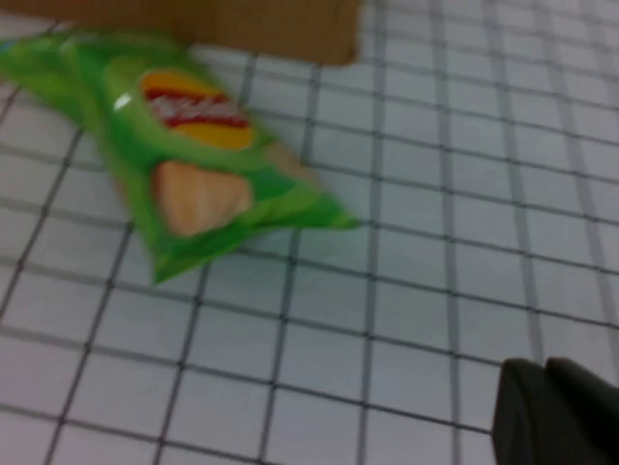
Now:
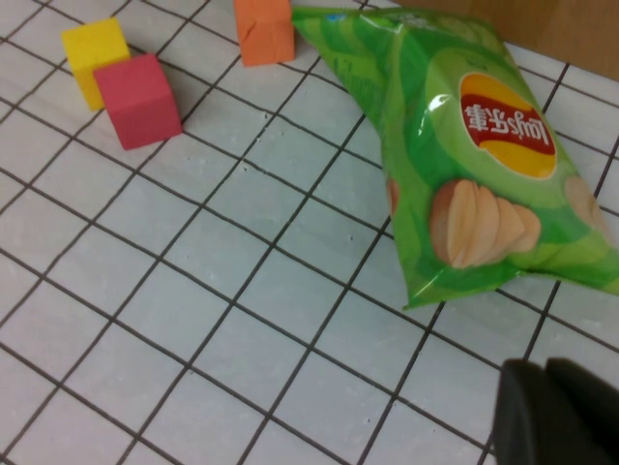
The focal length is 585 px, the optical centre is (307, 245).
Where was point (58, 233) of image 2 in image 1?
out of view
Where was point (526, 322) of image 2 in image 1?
[278, 271]
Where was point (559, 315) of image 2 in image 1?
[307, 259]
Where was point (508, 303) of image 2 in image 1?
[259, 260]
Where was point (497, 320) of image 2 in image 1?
[252, 277]
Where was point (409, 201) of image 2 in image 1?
[137, 188]
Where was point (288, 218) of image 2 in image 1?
[31, 236]
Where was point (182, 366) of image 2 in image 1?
out of view
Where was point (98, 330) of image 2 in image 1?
out of view
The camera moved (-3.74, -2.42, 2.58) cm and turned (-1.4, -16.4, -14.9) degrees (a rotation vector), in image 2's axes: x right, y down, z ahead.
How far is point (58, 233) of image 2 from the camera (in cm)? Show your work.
In image 1: out of view, so can't triangulate
Depth by eye ≈ 32.3 cm
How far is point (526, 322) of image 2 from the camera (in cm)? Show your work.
In image 1: (278, 271)
Lens distortion: small
With the camera's turn undone = (278, 271) rotated by (1.4, 16.4, 14.9) degrees = (442, 271)
Parallax in x = 442 − 526 = -84 px
Pixels from centre = 442 − 307 = 135 px
Depth = (focal length × move right − pixels from centre × move ahead) ÷ parallax = (585 × (-3.74) − 135 × 2.58) ÷ (-84) = (-2187.9 − 348.3) ÷ (-84) = -2536.2 ÷ (-84) = 30.2 cm
